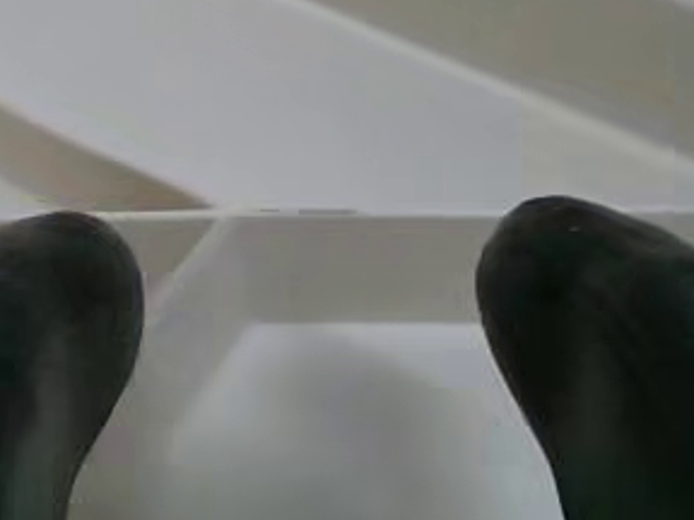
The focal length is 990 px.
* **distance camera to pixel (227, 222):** 13.8 cm
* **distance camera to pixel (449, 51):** 17.4 cm
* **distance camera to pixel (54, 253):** 8.2 cm
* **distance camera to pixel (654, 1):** 16.0 cm
